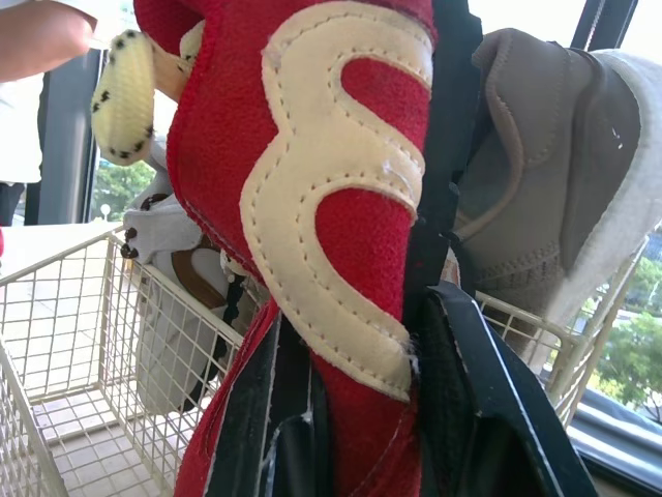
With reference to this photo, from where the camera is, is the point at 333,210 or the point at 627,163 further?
the point at 627,163

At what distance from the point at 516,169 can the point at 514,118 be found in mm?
18

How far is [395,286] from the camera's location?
0.068 metres

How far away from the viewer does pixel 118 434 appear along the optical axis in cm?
27.0

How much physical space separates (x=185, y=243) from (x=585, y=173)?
0.180 m

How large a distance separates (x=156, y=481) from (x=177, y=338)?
0.102 metres

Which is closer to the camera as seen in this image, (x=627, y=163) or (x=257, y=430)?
(x=257, y=430)

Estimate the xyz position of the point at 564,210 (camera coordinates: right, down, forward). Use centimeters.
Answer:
(8.7, -1.5, 15.1)

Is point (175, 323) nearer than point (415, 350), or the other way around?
point (415, 350)

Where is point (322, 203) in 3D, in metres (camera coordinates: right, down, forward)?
(-0.002, -0.008, 0.065)

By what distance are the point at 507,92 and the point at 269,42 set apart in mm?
101

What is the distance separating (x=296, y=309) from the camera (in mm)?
63

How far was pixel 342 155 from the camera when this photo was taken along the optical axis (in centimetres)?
6.3

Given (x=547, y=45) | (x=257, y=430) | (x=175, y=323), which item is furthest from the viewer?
(x=175, y=323)

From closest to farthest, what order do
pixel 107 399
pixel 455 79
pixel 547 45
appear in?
pixel 455 79 < pixel 547 45 < pixel 107 399

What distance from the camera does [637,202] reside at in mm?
160

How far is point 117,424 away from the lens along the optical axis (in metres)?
0.277

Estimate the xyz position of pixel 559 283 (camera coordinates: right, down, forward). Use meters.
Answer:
(0.088, 0.013, 0.157)

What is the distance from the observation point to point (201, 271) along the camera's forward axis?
0.706 ft

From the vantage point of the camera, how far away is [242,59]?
0.069 metres

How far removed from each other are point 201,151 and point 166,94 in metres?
0.021

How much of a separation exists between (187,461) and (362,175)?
6.8 centimetres

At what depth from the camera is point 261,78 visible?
2.63 inches
